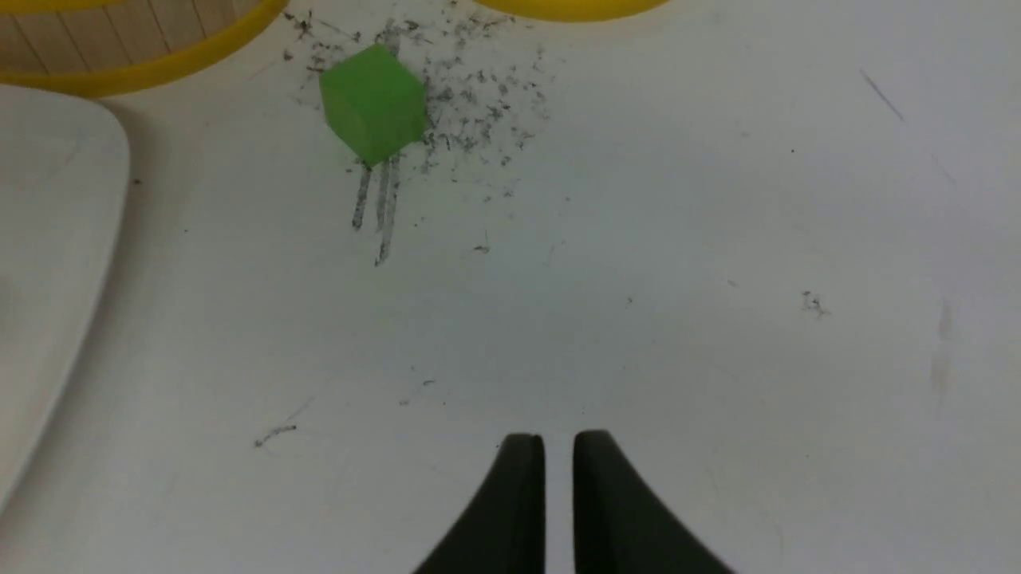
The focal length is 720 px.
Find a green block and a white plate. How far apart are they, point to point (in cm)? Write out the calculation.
Green block: pixel (373, 94), depth: about 32.3 cm
White plate: pixel (65, 154), depth: about 31.2 cm
Offset across the image: about 13.3 cm
Depth offset = 32.3 - 31.2 = 1.1 cm
Straight-line distance = sqrt(offset across the image^2 + depth offset^2) = sqrt(13.3^2 + 1.1^2) = 13.3 cm
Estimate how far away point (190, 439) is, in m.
0.28
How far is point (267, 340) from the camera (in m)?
0.30
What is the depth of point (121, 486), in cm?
26.9
